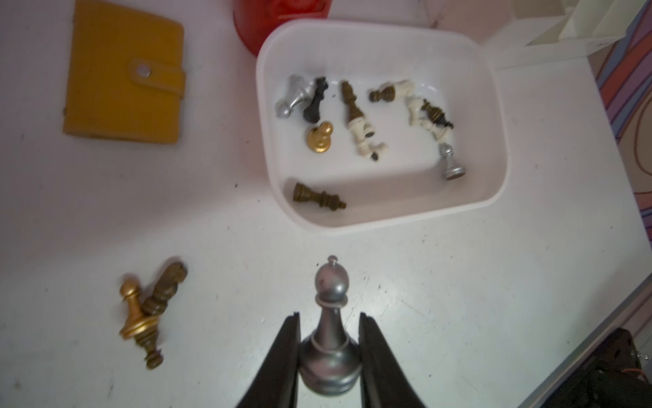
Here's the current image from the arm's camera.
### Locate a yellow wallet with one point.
123,70

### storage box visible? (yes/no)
yes

